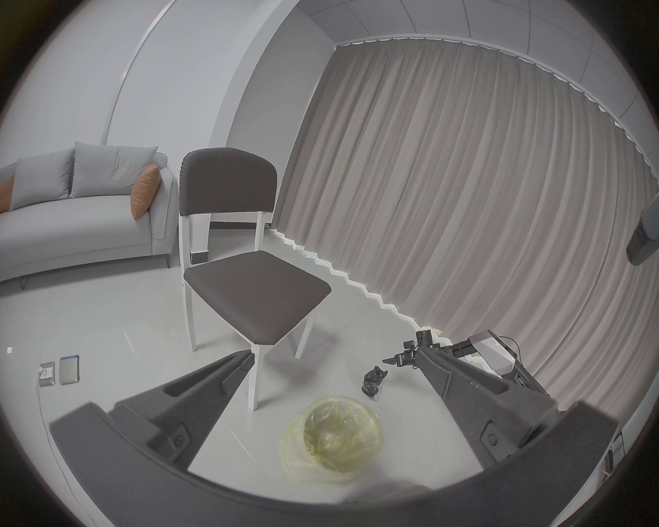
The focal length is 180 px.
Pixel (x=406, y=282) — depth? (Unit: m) 1.50 meters
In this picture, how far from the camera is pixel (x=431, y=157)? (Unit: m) 1.23 meters
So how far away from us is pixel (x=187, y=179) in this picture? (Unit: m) 0.36 meters
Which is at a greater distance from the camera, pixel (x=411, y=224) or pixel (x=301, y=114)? Pixel (x=301, y=114)
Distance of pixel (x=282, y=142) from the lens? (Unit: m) 1.88 meters
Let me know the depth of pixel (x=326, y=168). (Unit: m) 1.82 meters
